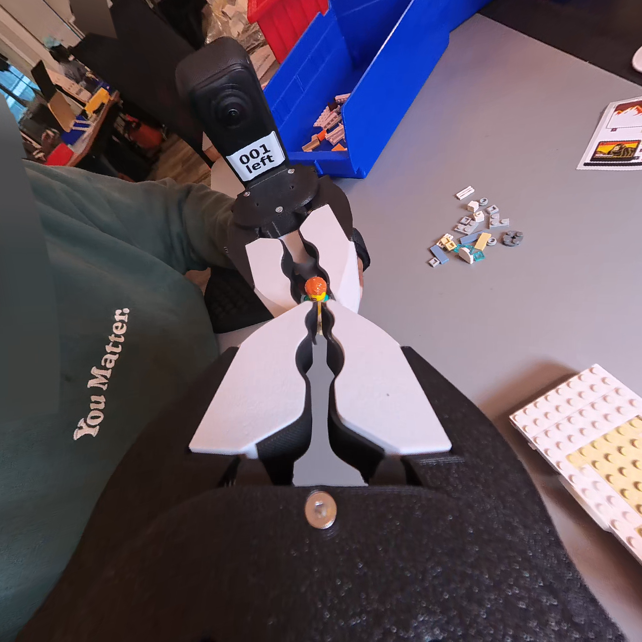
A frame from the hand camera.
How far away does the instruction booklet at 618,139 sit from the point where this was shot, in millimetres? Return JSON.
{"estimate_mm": 246}
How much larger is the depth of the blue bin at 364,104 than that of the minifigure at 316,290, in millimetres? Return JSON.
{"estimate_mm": 177}
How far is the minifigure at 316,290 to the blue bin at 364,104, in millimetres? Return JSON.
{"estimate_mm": 306}
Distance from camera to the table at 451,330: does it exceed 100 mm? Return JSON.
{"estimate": true}
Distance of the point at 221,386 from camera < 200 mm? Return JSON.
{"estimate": true}
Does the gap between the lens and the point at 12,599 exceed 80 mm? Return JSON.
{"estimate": true}
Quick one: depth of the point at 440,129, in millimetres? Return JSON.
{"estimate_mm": 356}
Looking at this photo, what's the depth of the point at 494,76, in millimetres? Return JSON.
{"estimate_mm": 348}
